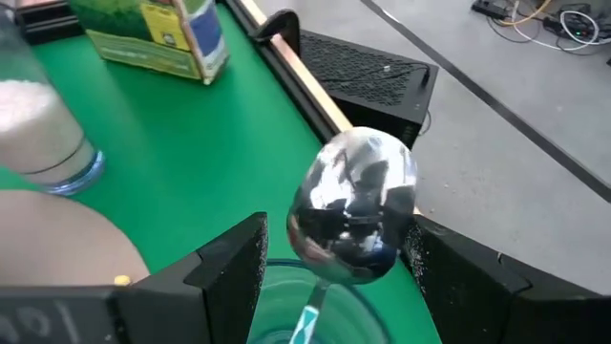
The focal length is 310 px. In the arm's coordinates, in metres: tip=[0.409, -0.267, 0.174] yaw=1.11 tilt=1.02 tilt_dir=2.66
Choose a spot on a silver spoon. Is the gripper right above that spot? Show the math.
Silver spoon: pixel (355, 206)
Where the gripper would land: (340, 226)
Gap right in the image ≈ 0.004 m
Gap up in the image ≈ 0.000 m
Image right, in the arm's axes = (cos(yaw), sin(yaw)) = (cos(1.11), sin(1.11)) = (0.445, 0.896)
Image up, in the arm's axes = (-sin(yaw), cos(yaw)) = (-0.896, 0.445)
Move = gap right · image right + gap up · image up = 0.004 · (0.445, 0.896) + 0.000 · (-0.896, 0.445) = (0.002, 0.004) m
Target = tip + move = (0.409, -0.267) + (0.002, 0.004) = (0.411, -0.263) m
Distance to move = √(0.002² + 0.004²) = 0.004 m
Lined up (within 0.02 m)? 0.004 < 0.02, so yes
